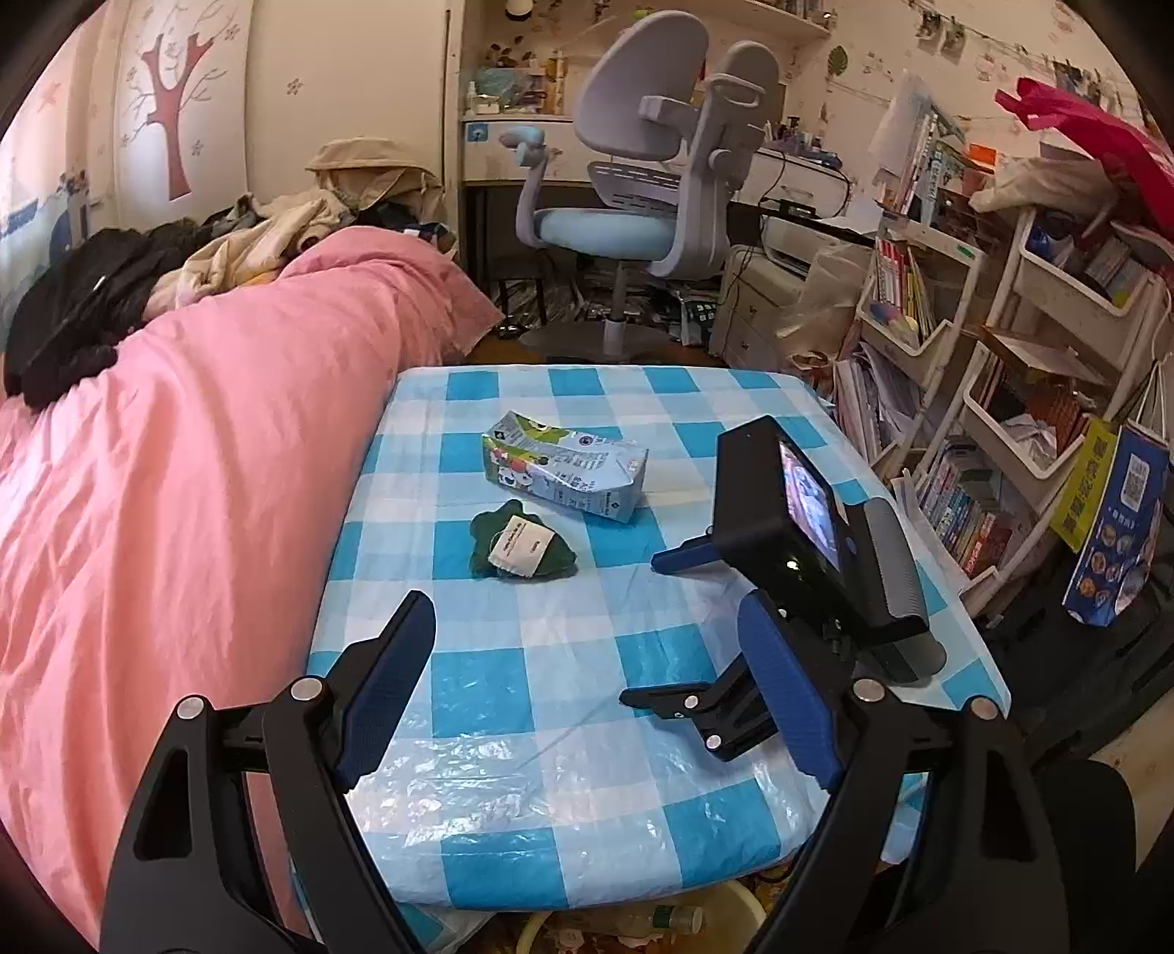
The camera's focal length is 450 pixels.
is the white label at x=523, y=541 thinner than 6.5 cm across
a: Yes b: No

a: Yes

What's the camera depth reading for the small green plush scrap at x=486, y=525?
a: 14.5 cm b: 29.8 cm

b: 29.8 cm

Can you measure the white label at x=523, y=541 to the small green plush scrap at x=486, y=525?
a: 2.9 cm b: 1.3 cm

a: 2.9 cm

